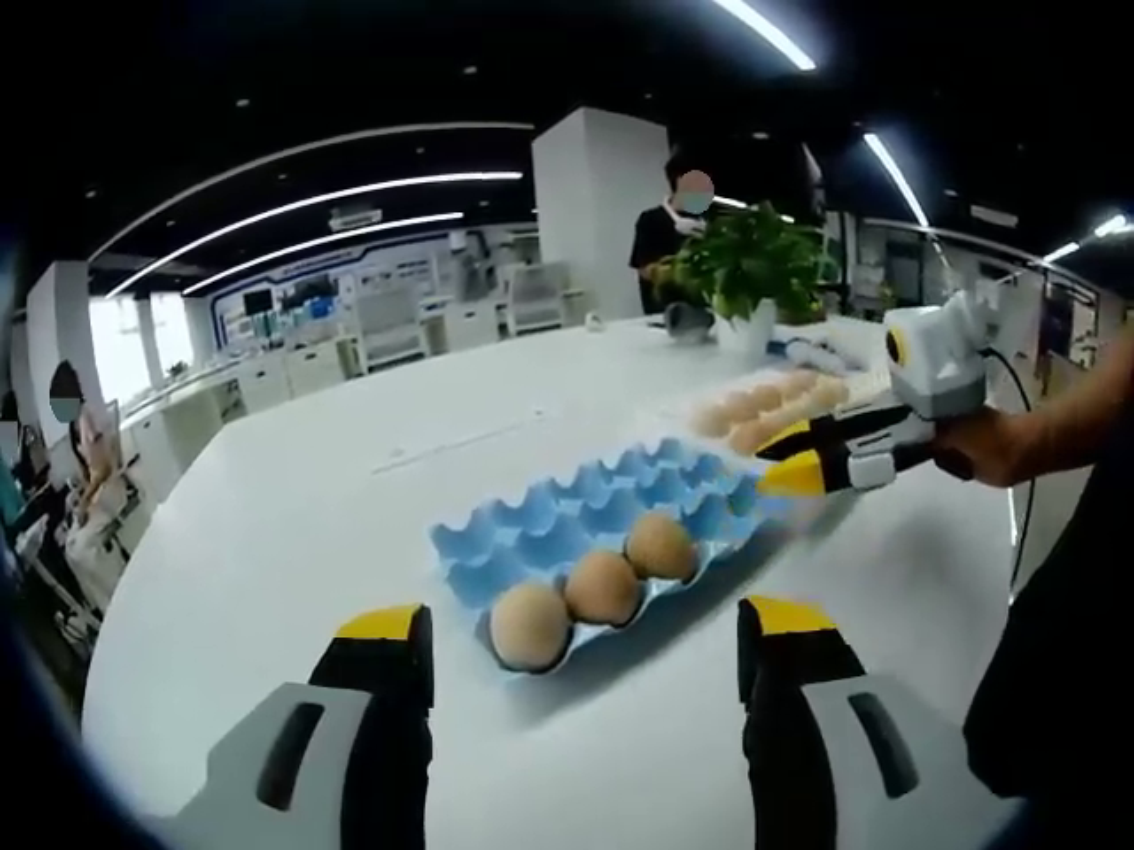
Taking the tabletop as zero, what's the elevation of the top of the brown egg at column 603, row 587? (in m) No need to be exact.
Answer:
0.05 m
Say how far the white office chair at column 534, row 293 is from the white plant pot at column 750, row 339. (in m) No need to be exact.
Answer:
2.29 m
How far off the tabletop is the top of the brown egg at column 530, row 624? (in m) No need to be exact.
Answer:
0.05 m
